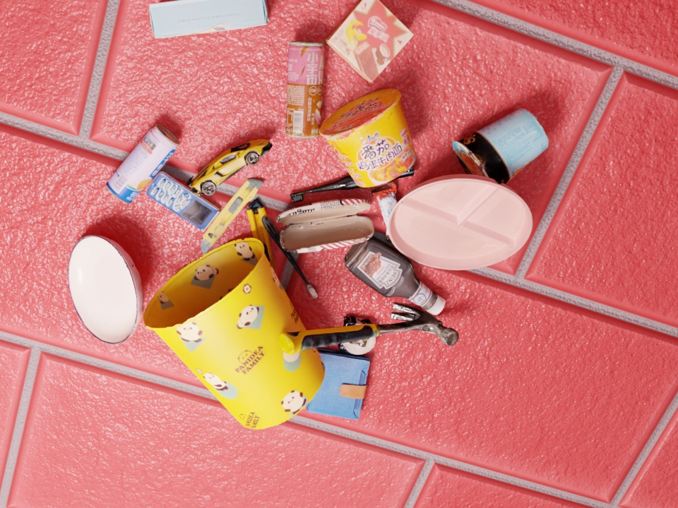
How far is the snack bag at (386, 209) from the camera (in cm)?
111.6
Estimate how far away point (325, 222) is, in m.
1.058
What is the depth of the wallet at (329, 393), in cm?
122.4
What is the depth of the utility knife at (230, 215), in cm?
112.5
